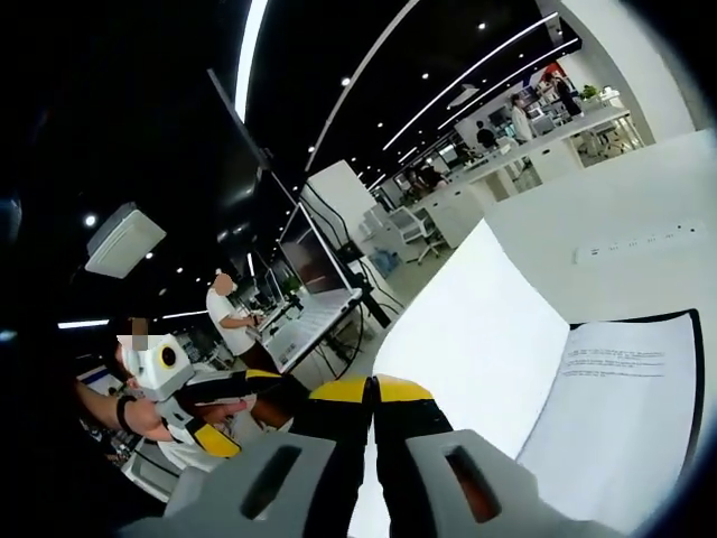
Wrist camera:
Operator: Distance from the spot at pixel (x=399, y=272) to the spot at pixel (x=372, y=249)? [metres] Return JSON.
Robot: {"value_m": 0.942}
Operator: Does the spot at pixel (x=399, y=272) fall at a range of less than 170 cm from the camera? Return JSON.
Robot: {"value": false}
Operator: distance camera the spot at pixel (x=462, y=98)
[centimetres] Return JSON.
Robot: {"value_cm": 418.9}
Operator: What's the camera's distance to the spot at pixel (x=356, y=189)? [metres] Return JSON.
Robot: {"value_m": 4.677}
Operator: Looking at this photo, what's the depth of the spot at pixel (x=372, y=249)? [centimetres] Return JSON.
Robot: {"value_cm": 438.4}
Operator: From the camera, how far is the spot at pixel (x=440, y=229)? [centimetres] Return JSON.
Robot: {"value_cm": 287.3}
